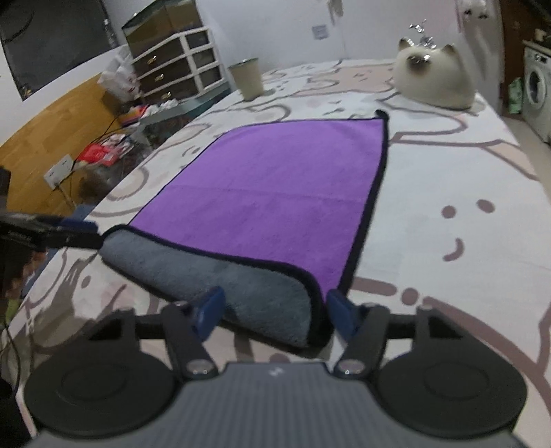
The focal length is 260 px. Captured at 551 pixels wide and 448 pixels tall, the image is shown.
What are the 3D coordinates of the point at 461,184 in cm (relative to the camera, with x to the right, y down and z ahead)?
(19.2, -5.1, 21.0)

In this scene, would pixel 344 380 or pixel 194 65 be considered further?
pixel 194 65

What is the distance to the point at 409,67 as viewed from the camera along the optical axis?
1.125ft

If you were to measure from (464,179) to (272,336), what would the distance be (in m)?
0.245

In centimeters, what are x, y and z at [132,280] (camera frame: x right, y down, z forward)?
(-15.5, 4.9, 24.1)

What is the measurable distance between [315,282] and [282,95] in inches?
20.96

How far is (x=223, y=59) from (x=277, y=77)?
414 mm

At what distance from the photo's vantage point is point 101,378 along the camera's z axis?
44 mm

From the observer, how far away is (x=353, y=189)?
0.242 meters

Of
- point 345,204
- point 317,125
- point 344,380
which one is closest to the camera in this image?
point 344,380

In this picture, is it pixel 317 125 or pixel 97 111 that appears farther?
pixel 97 111

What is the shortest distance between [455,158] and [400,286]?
0.636 ft

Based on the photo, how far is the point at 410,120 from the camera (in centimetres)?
32.6

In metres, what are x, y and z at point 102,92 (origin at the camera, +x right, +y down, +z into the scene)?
(-0.901, -0.733, 0.945)

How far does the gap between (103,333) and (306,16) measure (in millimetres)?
1054

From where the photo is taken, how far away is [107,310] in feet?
0.717

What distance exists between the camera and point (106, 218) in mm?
367

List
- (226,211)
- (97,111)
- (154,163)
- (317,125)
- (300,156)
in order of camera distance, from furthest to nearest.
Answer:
(97,111) → (154,163) → (317,125) → (300,156) → (226,211)

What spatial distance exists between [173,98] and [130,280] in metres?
0.975

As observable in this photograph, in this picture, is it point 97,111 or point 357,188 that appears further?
point 97,111

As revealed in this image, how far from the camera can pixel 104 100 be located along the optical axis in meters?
0.975

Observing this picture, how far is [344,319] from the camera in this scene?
0.103 meters

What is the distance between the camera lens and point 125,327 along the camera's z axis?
0.231ft
